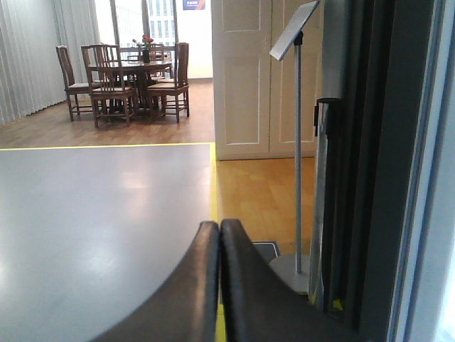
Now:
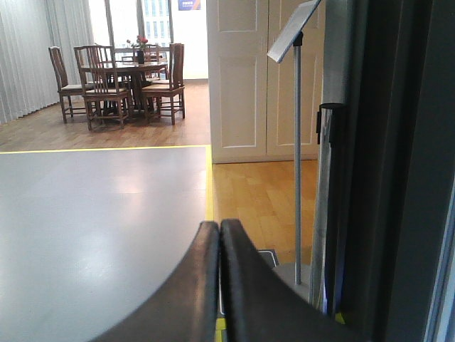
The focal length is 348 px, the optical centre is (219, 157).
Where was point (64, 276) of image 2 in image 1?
[74, 265]
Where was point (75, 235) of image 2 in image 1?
[84, 227]
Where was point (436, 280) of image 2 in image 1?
[404, 237]
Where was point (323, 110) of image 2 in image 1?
[320, 104]
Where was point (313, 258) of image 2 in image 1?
[311, 246]
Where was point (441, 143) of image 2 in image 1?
[406, 122]
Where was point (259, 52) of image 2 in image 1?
[262, 51]
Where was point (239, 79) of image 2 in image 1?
[242, 77]
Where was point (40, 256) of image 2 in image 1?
[50, 246]
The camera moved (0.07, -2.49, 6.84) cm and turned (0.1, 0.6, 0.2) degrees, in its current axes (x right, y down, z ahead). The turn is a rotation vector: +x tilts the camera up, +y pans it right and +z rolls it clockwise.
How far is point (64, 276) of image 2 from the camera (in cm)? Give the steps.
Match in image 1: (74, 265)
Lens distortion: small
With the camera's turn undone = (74, 265) rotated by (-0.1, -0.6, -0.2) degrees = (70, 267)
Disparity in y = 267 − 276 = -9 px, too small to triangulate
Depth by eye ≈ 170.1 cm
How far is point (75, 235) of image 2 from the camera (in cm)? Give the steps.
Match in image 1: (84, 227)
Lens distortion: small
With the camera's turn undone = (84, 227) rotated by (-0.1, -0.6, -0.2) degrees = (80, 228)
Disparity in y = 228 − 235 = -7 px, too small to triangulate
Depth by eye ≈ 206.1 cm
